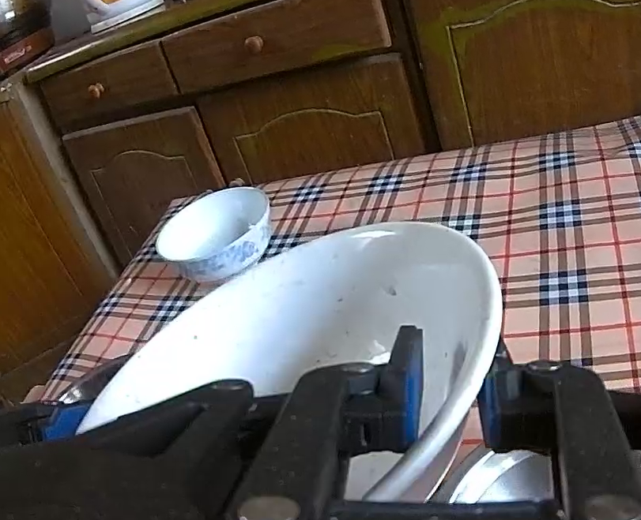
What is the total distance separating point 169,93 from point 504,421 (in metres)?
0.949

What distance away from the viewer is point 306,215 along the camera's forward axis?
69.4cm

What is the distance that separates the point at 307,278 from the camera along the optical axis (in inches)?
8.21

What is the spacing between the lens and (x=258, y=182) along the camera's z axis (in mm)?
1019

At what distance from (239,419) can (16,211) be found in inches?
49.08

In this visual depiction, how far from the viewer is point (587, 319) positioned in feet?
1.378

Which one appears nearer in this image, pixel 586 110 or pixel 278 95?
pixel 586 110

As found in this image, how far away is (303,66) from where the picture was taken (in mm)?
852

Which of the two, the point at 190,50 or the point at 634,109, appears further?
the point at 190,50

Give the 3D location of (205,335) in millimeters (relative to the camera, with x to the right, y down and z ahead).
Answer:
(-42, 28, 211)

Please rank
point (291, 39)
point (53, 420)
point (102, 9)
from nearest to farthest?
point (53, 420), point (291, 39), point (102, 9)

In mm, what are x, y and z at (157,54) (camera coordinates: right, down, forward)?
(-279, -326, 906)

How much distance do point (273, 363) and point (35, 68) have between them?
108.4 cm

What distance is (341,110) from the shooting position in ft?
2.884

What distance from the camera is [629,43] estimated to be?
25.69 inches

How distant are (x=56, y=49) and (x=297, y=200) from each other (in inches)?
30.61

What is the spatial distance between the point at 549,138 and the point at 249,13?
0.461 m

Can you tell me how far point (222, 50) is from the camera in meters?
0.857

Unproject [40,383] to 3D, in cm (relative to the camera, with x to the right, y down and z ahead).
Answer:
(-70.3, 31.2, 132.7)

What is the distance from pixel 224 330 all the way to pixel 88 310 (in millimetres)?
1212

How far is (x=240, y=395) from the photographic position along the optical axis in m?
0.094

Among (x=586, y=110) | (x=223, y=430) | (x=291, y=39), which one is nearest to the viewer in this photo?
(x=223, y=430)
